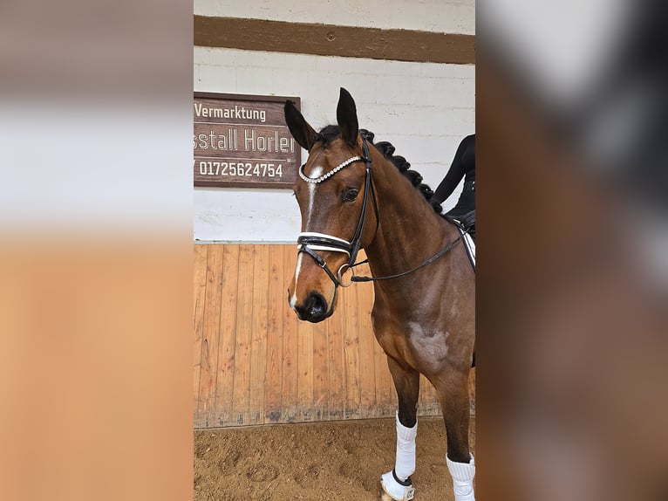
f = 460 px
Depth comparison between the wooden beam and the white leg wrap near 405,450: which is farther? The wooden beam.
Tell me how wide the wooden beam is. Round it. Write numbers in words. Eighteen centimetres.
